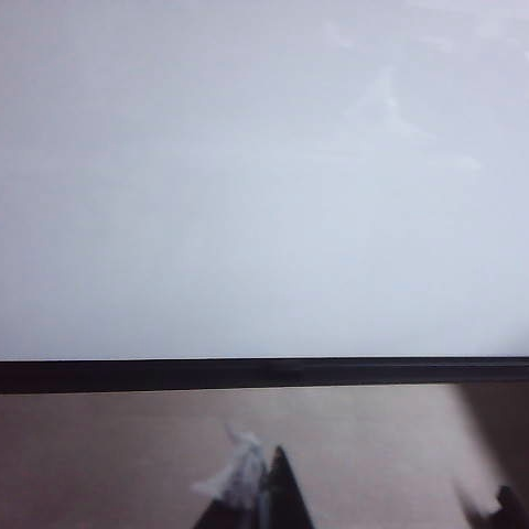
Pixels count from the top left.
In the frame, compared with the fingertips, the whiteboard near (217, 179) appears higher.
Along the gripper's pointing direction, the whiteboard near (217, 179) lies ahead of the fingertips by 32 cm.
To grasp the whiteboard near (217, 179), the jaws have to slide left.
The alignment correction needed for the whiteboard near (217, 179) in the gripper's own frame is 7 cm to the left and 5 cm down.
